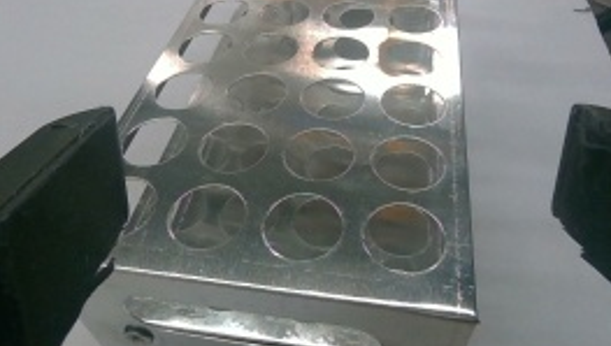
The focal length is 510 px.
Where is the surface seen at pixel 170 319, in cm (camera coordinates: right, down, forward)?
(-3.6, 3.9, 13.9)

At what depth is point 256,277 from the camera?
117 mm

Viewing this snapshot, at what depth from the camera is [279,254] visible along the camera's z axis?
0.394 ft

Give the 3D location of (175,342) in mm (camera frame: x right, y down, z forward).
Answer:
(-37, 47, 146)

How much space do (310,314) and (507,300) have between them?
98 mm

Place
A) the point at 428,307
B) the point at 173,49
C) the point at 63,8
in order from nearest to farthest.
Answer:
the point at 428,307 → the point at 173,49 → the point at 63,8

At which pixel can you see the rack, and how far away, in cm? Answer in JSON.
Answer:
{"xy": [333, 87], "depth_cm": 15.6}

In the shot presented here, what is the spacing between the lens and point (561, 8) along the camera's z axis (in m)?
0.307

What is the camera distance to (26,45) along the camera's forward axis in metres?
0.315

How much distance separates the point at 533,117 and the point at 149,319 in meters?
0.198

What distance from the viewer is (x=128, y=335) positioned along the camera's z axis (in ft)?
0.487

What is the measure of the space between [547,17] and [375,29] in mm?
183

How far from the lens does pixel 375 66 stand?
16.1 cm

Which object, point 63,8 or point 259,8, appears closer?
point 259,8

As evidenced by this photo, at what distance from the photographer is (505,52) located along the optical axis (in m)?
0.281

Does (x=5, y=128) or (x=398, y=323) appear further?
(x=5, y=128)

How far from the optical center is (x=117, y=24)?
325 millimetres

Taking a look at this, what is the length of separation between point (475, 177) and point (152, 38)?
0.211 m
